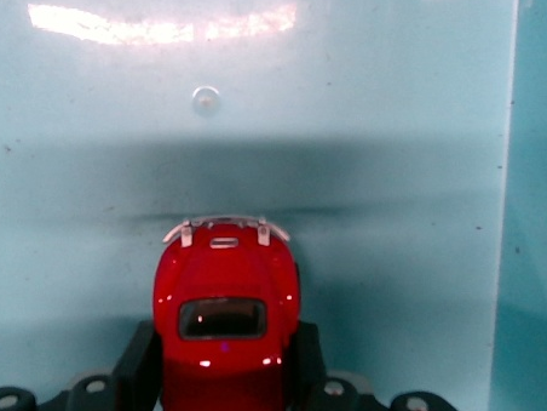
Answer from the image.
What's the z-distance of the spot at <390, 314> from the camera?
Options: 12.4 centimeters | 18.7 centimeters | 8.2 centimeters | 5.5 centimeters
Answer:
18.7 centimeters
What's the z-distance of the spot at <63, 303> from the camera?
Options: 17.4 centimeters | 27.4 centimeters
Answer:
17.4 centimeters
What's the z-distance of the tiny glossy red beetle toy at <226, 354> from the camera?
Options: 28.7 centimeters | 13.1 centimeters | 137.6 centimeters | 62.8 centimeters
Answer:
13.1 centimeters
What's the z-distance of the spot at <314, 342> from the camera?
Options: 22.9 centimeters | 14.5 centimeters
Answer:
14.5 centimeters
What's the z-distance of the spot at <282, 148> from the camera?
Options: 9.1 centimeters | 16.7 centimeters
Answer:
16.7 centimeters
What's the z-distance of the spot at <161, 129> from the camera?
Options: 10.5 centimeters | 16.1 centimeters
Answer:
16.1 centimeters
